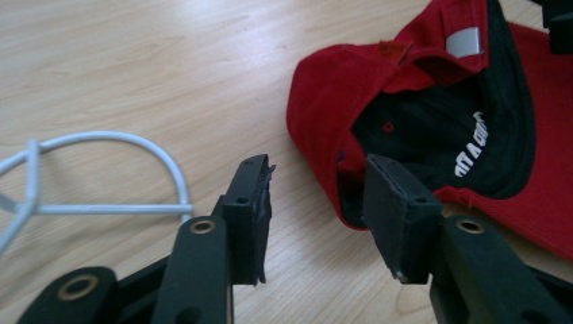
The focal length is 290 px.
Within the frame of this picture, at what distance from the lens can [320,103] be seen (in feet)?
0.493

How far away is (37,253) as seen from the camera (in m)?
0.156

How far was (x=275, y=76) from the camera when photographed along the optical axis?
24.6 cm

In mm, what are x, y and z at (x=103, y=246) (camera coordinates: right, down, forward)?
(-100, 47, 160)

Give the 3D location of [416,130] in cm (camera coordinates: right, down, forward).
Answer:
(9.1, -2.2, 20.2)

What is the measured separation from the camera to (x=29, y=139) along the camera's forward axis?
19.7 cm

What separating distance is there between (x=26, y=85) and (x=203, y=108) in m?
0.139

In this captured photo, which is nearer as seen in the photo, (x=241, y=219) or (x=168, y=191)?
(x=241, y=219)

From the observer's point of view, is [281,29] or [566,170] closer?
[566,170]

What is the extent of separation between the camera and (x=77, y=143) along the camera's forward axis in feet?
0.645

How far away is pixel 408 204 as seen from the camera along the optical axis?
0.236ft

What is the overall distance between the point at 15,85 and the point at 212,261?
26.6cm

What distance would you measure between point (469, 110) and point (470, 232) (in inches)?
7.20

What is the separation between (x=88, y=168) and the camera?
0.187 meters

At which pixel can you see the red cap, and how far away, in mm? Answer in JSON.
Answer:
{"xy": [431, 101], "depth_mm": 203}

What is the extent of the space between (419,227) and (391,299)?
0.328ft

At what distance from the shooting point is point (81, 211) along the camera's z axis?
150 millimetres

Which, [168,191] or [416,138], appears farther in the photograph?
[416,138]
